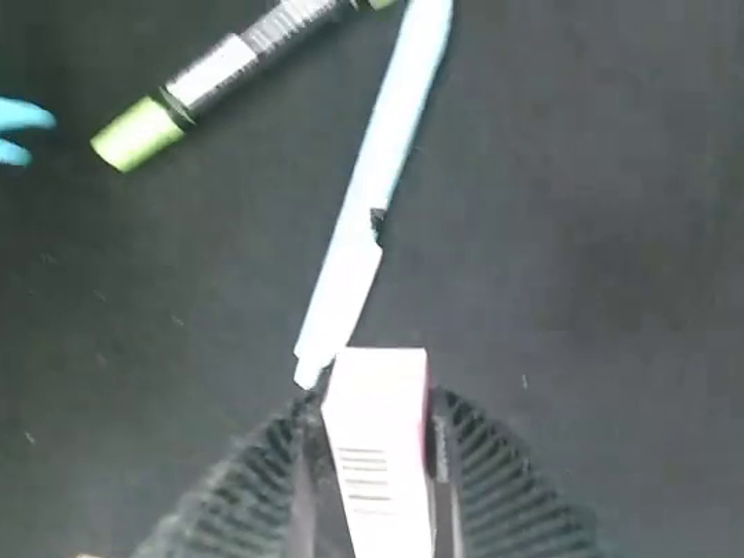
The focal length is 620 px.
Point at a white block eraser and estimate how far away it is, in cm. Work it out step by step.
Position in the image: (380, 470)
Edge pixels: (337, 470), (425, 467)
Size in the image = √((425 − 337)² + (470 − 467)²) = 88 px
Actual size ≈ 1.7 cm
Depth = focal length × actual size ÷ size in the image = 620 × 1.7 ÷ 88 = 12.0 cm
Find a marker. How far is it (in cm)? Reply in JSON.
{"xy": [215, 76], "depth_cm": 20.9}
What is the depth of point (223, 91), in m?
0.21
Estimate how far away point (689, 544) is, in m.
0.28
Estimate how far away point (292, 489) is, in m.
0.10
